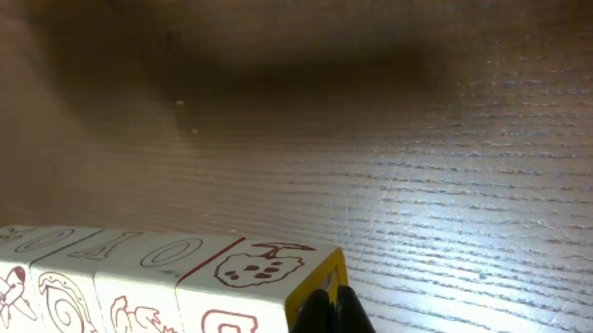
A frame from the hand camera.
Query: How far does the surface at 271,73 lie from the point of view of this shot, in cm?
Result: 20.0 centimetres
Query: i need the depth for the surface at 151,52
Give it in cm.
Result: 23.5 centimetres
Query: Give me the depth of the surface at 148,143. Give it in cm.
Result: 25.2 centimetres
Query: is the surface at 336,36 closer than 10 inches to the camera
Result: yes
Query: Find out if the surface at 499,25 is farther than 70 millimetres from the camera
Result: yes
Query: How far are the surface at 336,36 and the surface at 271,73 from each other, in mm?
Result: 37 millimetres
